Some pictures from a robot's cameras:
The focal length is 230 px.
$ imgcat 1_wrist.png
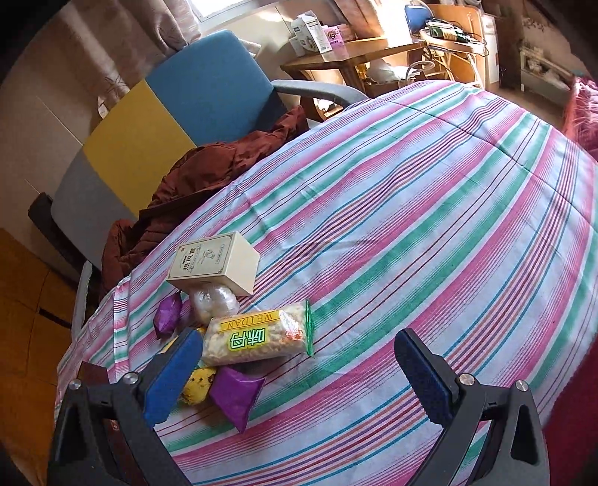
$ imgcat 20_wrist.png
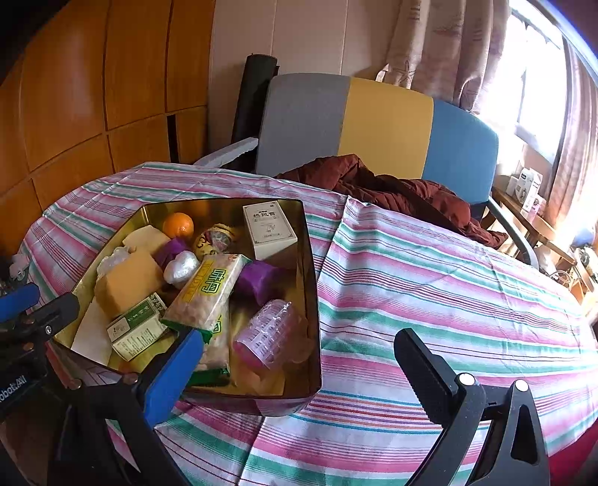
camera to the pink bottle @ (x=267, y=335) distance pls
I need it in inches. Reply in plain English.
Roughly 7.2 inches.
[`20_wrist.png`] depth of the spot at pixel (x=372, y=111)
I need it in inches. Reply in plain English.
I'd estimate 30.5 inches.
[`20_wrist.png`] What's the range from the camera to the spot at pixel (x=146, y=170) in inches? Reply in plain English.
I'd say 23.2 inches.
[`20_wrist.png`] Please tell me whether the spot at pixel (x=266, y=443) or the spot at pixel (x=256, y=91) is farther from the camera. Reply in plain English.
The spot at pixel (x=256, y=91), by depth.
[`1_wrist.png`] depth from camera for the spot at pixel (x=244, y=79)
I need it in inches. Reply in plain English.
That's 25.1 inches.
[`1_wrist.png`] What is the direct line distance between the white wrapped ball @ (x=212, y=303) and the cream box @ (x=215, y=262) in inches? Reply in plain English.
About 1.6 inches apart.
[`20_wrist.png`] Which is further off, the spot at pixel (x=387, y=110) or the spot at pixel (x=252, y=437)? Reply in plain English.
The more distant is the spot at pixel (x=387, y=110).
